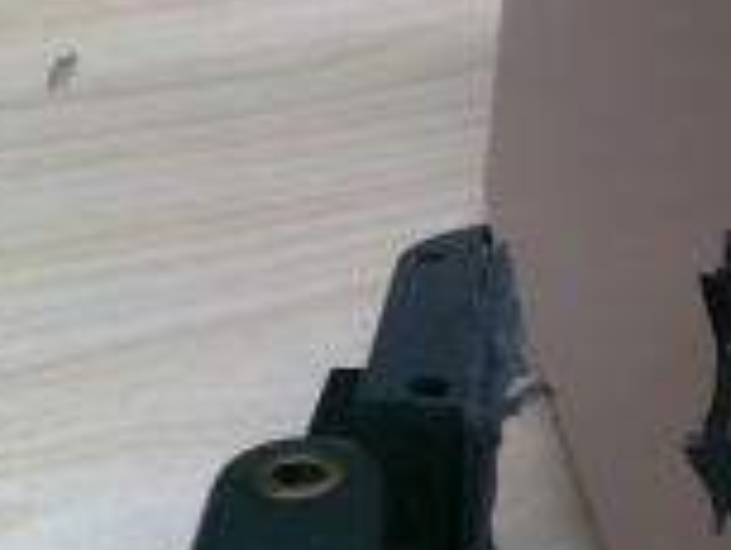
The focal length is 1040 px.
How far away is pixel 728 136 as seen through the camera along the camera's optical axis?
110mm

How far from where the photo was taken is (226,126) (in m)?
0.262

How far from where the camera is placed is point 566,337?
194 millimetres

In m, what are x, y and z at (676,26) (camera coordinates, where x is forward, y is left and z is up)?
(0.125, -0.039, 0.031)

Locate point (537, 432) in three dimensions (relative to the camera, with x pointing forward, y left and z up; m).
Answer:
(0.202, -0.034, -0.031)

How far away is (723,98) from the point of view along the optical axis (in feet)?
0.360

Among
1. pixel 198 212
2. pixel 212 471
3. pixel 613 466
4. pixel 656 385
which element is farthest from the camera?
pixel 198 212

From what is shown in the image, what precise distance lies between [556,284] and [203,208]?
8.9cm

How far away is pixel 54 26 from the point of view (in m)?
0.288

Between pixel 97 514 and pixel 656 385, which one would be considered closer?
pixel 656 385

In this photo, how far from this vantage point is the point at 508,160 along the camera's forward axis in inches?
8.57

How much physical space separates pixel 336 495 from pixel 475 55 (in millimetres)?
228

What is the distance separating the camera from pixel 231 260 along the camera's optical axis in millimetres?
233

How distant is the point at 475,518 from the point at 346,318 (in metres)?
0.145

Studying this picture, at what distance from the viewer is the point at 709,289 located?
3.80 inches

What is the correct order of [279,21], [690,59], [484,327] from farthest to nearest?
[279,21], [690,59], [484,327]

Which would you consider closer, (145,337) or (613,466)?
(613,466)

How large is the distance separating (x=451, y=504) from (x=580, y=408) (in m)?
0.118

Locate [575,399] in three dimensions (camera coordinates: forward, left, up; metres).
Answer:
(0.191, -0.040, -0.023)

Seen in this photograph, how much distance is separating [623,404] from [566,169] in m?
0.044

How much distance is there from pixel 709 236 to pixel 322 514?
7.2 cm

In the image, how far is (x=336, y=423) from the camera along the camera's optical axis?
0.275 ft
